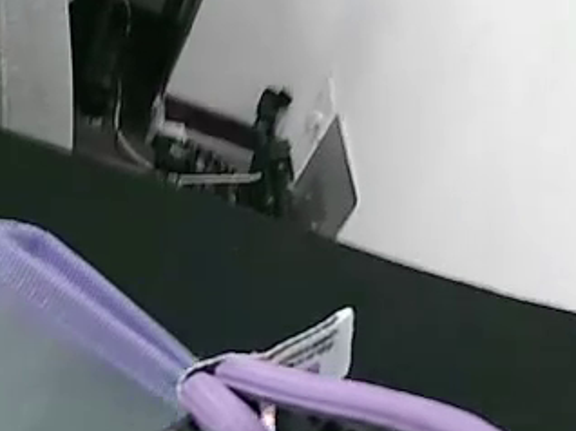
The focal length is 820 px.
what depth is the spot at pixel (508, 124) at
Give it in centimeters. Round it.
About 103 centimeters.

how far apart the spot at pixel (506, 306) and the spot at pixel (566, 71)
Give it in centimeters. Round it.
About 38 centimeters.

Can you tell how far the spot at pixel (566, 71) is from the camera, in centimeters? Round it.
About 94 centimeters.

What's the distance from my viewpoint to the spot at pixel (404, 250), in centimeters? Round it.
About 119 centimeters.

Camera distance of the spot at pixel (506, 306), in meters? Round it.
About 0.69 meters.

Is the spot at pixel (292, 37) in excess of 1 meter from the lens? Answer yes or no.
Yes.

